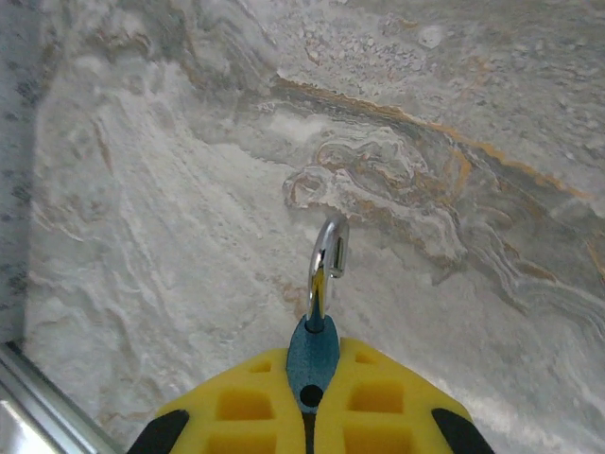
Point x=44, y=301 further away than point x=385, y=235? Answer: yes
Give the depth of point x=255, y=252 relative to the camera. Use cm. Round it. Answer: 23 cm
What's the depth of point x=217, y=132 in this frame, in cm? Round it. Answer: 24 cm
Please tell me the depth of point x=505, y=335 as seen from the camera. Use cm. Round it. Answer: 17 cm
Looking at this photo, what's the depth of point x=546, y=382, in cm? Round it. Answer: 16 cm
